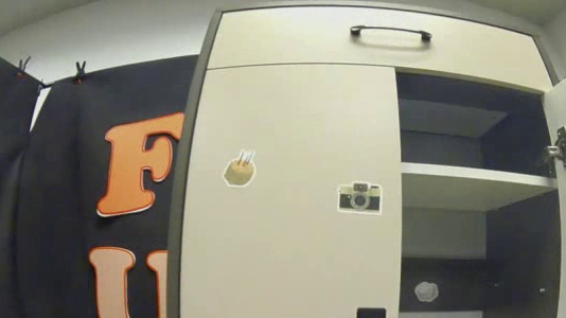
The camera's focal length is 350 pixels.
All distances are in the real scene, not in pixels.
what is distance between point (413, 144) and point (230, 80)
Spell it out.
forty-two centimetres

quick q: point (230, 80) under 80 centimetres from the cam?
yes

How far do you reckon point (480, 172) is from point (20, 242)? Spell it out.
one hundred seventeen centimetres

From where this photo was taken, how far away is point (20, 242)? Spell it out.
eighty centimetres

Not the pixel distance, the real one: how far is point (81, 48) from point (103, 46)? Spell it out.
eighteen centimetres

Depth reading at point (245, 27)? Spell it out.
fifty-one centimetres

